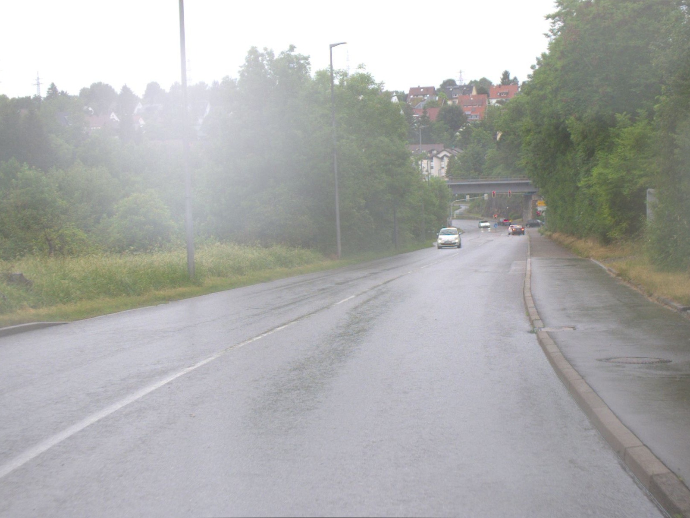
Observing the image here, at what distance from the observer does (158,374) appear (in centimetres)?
1482

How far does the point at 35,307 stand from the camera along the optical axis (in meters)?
25.9

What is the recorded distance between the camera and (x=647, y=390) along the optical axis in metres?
12.6

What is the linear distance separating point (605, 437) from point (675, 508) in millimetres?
2874

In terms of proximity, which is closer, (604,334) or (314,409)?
(314,409)

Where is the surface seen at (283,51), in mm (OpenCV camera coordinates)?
(-2913, -9708, 69490)

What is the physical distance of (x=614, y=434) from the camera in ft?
34.4

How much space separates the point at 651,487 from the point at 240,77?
2438 inches

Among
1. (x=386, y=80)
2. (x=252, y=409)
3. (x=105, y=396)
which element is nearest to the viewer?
(x=252, y=409)

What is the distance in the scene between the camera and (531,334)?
20.5m

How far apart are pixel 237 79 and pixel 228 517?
2438 inches

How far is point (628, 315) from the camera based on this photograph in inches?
890

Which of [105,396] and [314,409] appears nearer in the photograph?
[314,409]

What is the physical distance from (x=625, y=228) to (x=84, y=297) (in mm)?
33424

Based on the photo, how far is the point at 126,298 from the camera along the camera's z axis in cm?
3125

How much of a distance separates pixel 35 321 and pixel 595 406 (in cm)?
1209

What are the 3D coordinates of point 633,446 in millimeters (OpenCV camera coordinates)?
(1887, 1220, 9722)

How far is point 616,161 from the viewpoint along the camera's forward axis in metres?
54.9

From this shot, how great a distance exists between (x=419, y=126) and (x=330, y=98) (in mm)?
11929

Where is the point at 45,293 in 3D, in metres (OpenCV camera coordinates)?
(-5.51, 0.63, 27.07)

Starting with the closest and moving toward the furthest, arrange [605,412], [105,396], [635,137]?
[605,412]
[105,396]
[635,137]

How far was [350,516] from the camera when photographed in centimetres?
789

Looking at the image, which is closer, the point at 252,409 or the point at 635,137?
the point at 252,409
